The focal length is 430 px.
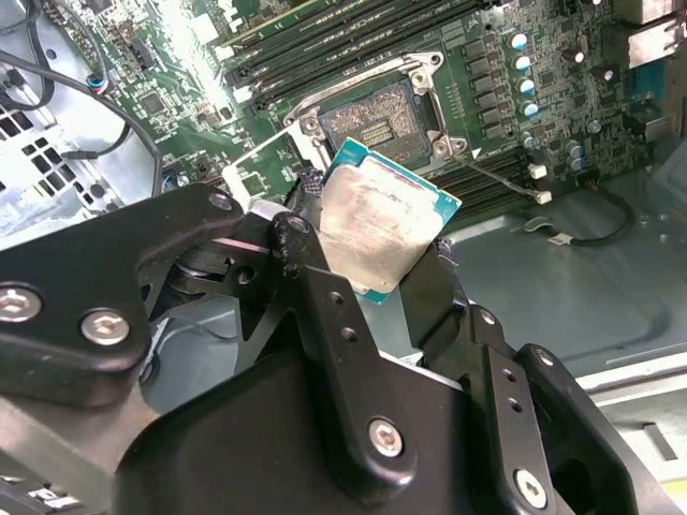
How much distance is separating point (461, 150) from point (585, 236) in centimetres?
9.3

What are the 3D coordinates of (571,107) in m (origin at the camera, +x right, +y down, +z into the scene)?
(0.142, -0.091, 0.260)

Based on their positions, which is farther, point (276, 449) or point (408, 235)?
point (408, 235)

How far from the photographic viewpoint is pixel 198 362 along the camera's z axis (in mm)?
320

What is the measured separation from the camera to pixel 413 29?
23.6cm

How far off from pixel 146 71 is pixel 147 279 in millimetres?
220

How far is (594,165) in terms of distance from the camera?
0.282 m

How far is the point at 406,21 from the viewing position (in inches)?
9.20

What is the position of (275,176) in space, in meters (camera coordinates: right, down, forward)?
(-0.045, -0.054, 0.290)

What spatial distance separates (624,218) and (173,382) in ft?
1.054

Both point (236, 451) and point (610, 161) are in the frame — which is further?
point (610, 161)

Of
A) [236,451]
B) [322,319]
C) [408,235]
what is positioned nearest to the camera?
[236,451]

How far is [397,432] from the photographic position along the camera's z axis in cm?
6.5

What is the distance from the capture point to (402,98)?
0.839ft

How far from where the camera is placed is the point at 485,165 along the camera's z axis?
0.922ft

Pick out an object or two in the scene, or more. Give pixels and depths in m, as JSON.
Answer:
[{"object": "cpu", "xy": [381, 230], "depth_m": 0.145}]

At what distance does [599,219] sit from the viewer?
0.264 metres

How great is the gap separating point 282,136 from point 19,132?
166 mm
